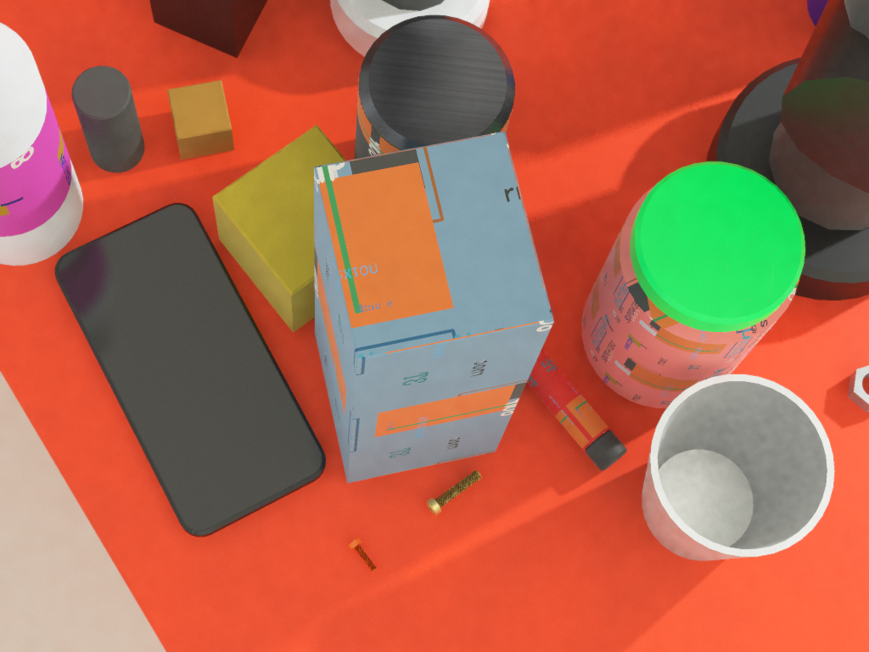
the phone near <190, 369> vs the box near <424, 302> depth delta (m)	0.19
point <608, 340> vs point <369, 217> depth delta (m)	0.16
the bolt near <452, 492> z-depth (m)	0.78
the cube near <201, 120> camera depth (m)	0.80
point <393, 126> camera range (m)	0.71
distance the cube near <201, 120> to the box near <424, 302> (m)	0.25
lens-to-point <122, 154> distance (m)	0.80
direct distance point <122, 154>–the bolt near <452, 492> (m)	0.22
